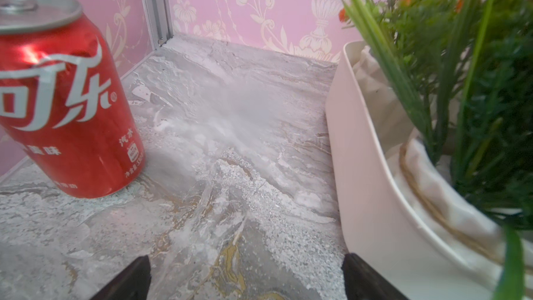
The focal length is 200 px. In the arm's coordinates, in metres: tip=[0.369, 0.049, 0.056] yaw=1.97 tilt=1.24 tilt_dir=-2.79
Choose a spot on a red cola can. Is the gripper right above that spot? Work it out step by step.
Red cola can: at (44, 81)
Going straight down, the gripper lands at: (238, 289)
Error right in the image ≈ -0.099 m
Error up in the image ≈ 0.055 m
Image right, in the arm's axes = (cos(yaw), sin(yaw)) = (cos(1.97), sin(1.97)) = (-0.389, 0.921)
Image up, in the arm's axes = (-sin(yaw), cos(yaw)) = (-0.921, -0.389)
Move = error right × image right + error up × image up = -0.099 × (-0.389, 0.921) + 0.055 × (-0.921, -0.389) = (-0.012, -0.113) m
New position = tip + move = (0.369, 0.049) + (-0.012, -0.113) = (0.357, -0.064) m
Length of the move = √((-0.012)² + (-0.113)²) = 0.114 m
Lined up (within 0.02 m)? 0.114 ≥ 0.02, so no
